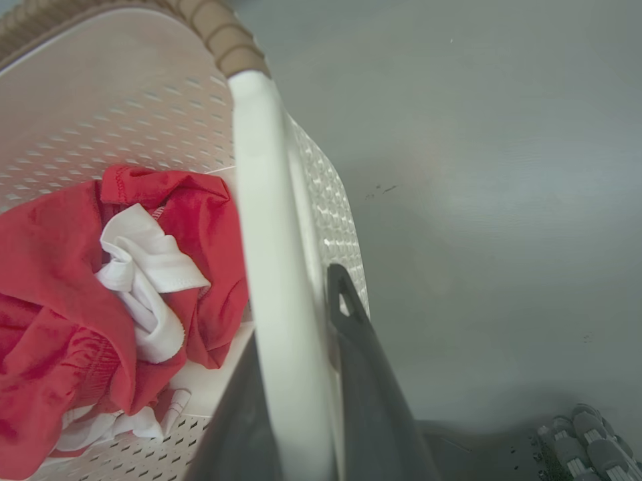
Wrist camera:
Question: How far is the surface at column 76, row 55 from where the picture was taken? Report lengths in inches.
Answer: 5.4in

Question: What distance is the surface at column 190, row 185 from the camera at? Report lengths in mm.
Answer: 232mm

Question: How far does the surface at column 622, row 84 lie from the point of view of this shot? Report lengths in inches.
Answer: 11.5in

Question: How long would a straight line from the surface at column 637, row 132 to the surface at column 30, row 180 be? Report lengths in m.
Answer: 0.483m

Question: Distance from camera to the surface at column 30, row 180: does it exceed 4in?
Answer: yes

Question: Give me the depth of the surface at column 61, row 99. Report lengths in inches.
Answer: 6.3in

